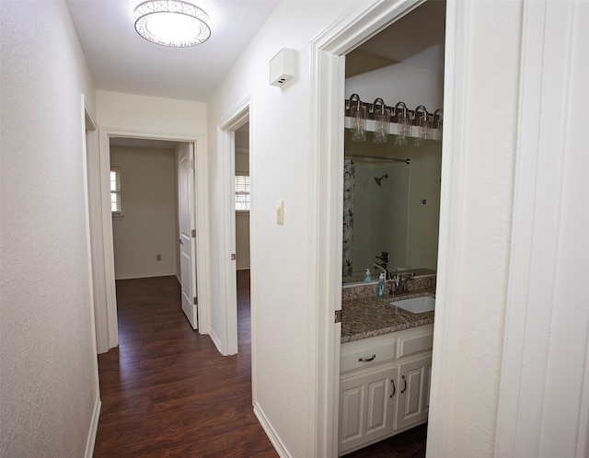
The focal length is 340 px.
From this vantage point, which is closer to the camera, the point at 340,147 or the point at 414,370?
the point at 340,147

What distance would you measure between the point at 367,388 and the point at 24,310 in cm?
155

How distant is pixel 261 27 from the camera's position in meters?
2.00

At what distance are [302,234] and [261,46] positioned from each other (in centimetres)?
119

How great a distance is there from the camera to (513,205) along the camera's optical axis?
0.71 m

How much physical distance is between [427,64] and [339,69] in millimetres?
1321

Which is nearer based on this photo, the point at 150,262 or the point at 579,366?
the point at 579,366

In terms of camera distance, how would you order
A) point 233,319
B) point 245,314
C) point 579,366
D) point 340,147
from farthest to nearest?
point 245,314 → point 233,319 → point 340,147 → point 579,366

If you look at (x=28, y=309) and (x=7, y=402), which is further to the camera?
(x=28, y=309)

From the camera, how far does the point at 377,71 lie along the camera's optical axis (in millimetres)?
2314

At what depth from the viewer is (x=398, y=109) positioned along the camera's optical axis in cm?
238

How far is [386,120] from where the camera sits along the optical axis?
2318 millimetres

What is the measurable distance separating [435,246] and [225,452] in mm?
2024

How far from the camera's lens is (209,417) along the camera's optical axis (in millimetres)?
2293

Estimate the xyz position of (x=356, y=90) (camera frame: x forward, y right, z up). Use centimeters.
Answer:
(225, 41, 91)

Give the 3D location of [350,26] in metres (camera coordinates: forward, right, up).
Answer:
(1.23, 0.20, 0.72)

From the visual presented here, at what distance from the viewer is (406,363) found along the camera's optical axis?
1.92m

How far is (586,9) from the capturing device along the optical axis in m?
0.57

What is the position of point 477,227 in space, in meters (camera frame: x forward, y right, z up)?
(0.80, 0.43, 0.00)

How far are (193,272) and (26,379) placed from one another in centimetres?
270

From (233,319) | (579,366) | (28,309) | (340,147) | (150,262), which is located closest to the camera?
(579,366)

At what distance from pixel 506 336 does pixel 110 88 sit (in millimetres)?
3478

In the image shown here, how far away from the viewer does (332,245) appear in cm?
151
